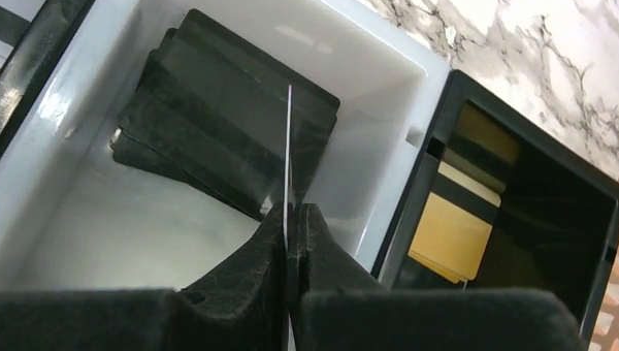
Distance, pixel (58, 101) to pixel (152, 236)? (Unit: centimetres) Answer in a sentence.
A straight line from pixel (58, 101) to pixel (152, 236) would be 9.4 centimetres long.
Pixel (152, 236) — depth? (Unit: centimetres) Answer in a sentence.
From the lens, pixel (152, 236) is about 20.6 centimetres away.
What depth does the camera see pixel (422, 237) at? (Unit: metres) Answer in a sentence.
Pixel (422, 237) has a depth from the camera of 0.251 metres.
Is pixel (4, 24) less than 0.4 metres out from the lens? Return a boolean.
true
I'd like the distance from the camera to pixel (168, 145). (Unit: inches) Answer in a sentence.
From the lens, pixel (168, 145) is about 7.7 inches away.
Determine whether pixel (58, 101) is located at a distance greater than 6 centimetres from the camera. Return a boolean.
true
